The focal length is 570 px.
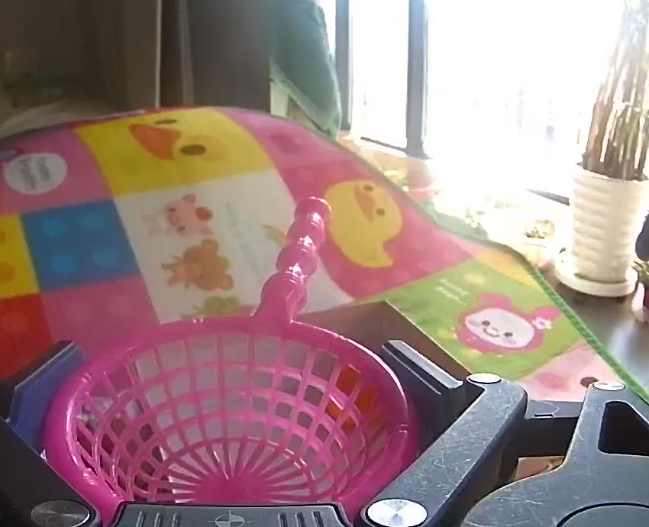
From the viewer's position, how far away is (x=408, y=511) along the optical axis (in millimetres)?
67

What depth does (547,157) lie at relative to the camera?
2.278 m

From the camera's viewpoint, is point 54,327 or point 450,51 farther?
point 450,51

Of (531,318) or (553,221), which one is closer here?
(531,318)

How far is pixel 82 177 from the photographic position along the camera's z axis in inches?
22.06

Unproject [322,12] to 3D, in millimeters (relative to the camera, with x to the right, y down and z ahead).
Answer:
(12, -739, 1585)

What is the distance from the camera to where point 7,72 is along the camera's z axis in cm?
116.2

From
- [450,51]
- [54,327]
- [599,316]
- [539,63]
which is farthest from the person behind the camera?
[450,51]

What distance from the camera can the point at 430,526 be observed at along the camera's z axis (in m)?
0.065

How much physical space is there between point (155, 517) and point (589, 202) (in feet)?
6.160

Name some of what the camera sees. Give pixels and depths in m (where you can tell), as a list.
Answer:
- colourful play mat (150, 195): 0.579 m
- pink plastic mesh scoop (226, 417)

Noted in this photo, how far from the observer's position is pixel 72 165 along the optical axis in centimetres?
57.2

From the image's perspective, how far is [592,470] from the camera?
0.243 ft

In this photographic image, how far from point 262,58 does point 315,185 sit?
66.0cm

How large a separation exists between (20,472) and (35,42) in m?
1.400

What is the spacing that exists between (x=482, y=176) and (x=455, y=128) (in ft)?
0.946

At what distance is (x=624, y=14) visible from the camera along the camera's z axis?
152.3cm

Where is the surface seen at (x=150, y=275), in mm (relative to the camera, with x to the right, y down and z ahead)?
(-164, 12, 526)
